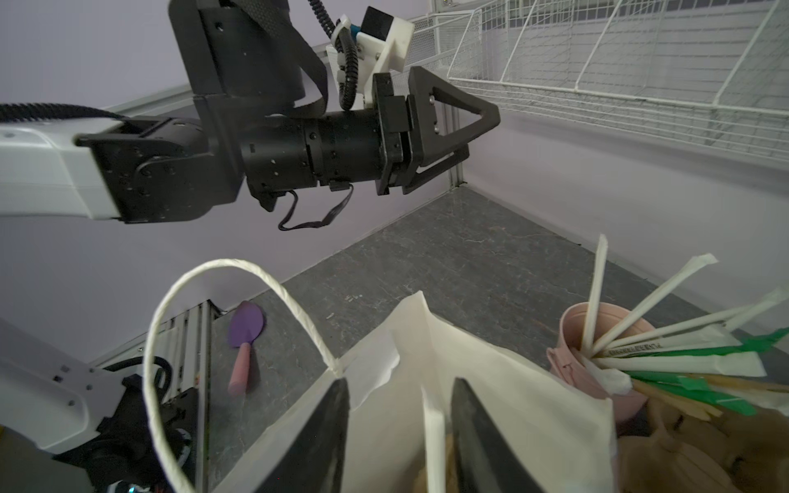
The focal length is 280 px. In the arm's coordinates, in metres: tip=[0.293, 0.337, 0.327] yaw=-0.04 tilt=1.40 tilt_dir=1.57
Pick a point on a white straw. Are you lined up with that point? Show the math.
White straw: pixel (590, 324)
Going straight down, the gripper lands: below the picture
Error right in the picture ≈ 0.188 m
Error up in the picture ≈ 0.155 m
Picture right, in the arm's axes = (cos(yaw), sin(yaw)) = (cos(-0.04), sin(-0.04)) = (0.999, -0.040)
Picture up, in the arm's axes = (-sin(yaw), cos(yaw)) = (0.040, 0.999)
Move = error right · picture right + error up · picture up = 0.188 · (0.999, -0.040) + 0.155 · (0.040, 0.999) = (0.194, 0.147) m
Target = tip + move = (0.293, 0.337) + (0.194, 0.147) = (0.487, 0.484) m
Distance to move = √(0.194² + 0.147²) = 0.243 m
Lined up (within 0.02 m)? 0.243 ≥ 0.02, so no
